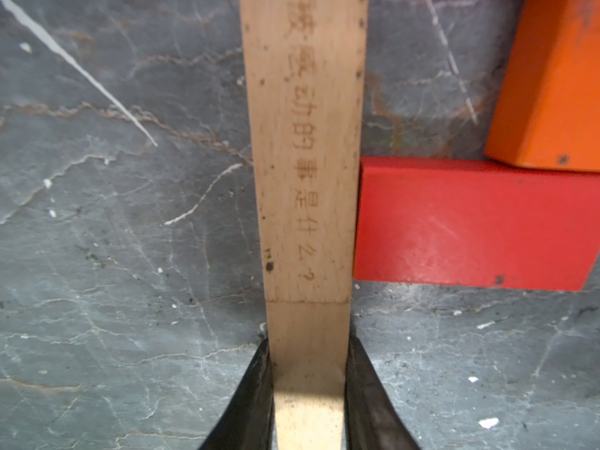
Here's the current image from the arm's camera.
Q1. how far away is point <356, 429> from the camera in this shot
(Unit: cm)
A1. The depth is 7.8 cm.

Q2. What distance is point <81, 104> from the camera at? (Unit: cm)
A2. Depth: 7.1 cm.

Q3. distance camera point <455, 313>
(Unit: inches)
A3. It's 3.4 in away.

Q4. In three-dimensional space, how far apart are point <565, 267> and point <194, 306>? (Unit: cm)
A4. Looks like 11.3 cm.

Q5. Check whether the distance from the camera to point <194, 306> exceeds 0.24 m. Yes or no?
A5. no

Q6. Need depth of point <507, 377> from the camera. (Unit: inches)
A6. 3.8 in, roughly.

